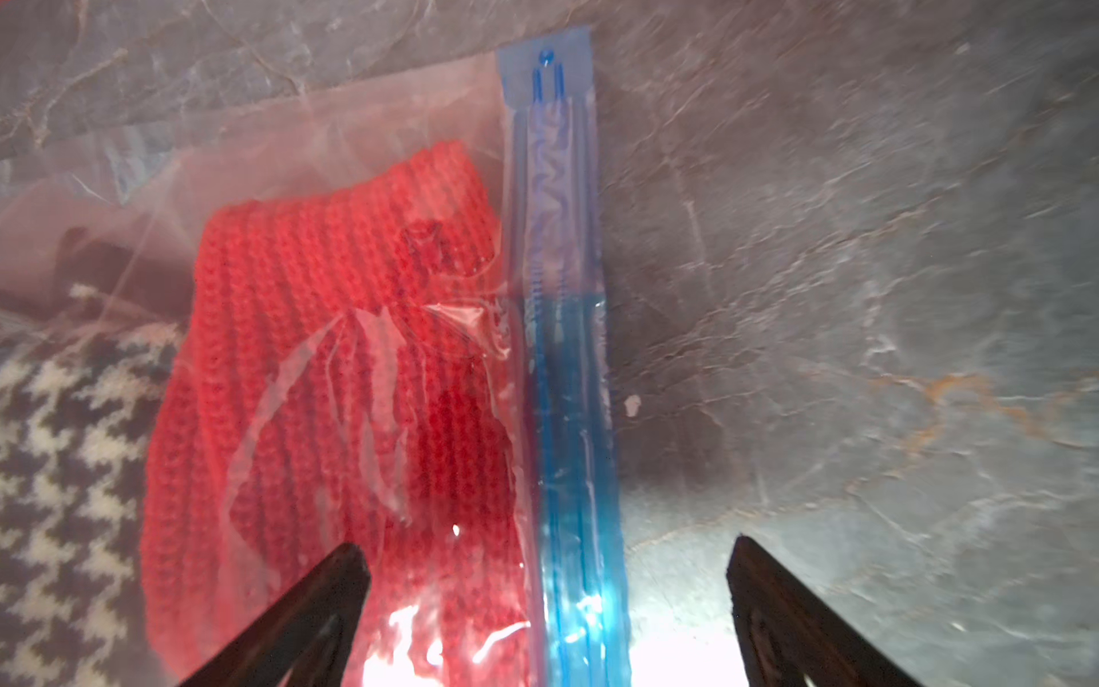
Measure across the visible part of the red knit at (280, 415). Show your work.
True span ~ 11.0 cm
Opposite edges: (159, 416), (497, 414)
Span in the image = sqrt((497 - 159)**2 + (416 - 414)**2) = 338 px
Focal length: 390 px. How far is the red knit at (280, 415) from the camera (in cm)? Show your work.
Depth = focal length * true span / span in the image = 390 * 11.0 / 338 = 12.7 cm
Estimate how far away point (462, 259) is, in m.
0.12
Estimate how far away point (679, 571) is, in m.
0.13
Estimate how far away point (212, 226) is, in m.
0.13
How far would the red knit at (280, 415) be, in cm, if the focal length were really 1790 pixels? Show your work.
Depth = focal length * true span / span in the image = 1790 * 11.0 / 338 = 58.3 cm
